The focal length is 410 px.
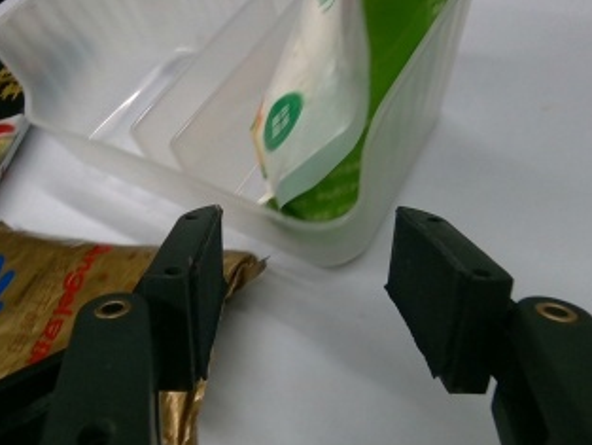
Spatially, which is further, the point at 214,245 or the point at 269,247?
the point at 269,247

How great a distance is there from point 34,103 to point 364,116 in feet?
0.717

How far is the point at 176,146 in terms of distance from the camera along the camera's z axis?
18.3 cm

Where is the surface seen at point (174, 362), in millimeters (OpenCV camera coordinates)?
(-23, 26, 75)

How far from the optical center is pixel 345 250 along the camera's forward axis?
0.187m

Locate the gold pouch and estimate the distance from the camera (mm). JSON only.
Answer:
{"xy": [21, 300], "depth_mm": 188}

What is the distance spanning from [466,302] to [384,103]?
0.230 feet

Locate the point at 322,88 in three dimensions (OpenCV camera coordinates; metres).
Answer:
(0.009, -0.048, 0.149)

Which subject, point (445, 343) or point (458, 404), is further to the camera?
point (458, 404)

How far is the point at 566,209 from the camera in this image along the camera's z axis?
19.7 cm

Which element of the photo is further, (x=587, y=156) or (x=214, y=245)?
(x=587, y=156)

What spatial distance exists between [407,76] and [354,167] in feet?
0.107

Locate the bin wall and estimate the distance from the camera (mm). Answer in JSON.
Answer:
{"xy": [156, 175], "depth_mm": 207}

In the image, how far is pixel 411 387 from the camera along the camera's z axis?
0.552 feet

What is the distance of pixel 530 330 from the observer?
67mm

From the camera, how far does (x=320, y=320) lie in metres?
0.190

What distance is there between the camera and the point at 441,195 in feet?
0.699

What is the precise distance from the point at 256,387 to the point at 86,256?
104 mm

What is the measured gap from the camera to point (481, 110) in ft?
0.779
